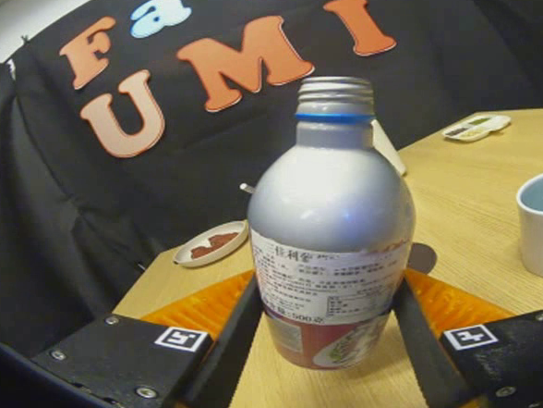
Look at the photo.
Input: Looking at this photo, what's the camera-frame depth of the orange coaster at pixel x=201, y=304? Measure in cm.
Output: approx. 10.1 centimeters
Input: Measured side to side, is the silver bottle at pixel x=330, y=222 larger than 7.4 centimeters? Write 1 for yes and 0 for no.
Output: 0
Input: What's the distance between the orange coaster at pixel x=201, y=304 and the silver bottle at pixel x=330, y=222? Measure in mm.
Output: approx. 66 millimeters
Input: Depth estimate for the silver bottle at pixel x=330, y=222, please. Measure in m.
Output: approx. 0.089 meters
